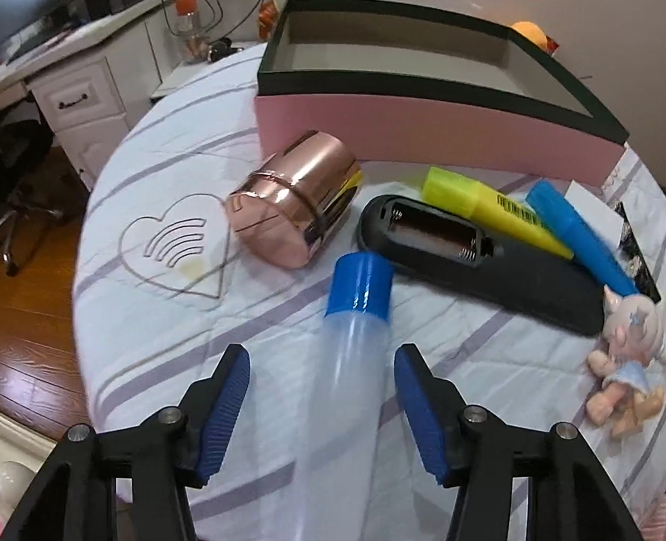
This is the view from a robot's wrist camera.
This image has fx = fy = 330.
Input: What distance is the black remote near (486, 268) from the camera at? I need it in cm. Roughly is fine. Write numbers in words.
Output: fourteen centimetres
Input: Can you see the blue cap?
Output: yes
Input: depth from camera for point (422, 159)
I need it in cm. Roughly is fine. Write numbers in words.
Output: nineteen centimetres
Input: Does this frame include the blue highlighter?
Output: yes
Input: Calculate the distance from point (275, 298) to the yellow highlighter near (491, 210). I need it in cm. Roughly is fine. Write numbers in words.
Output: twelve centimetres
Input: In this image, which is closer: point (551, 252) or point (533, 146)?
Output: point (551, 252)
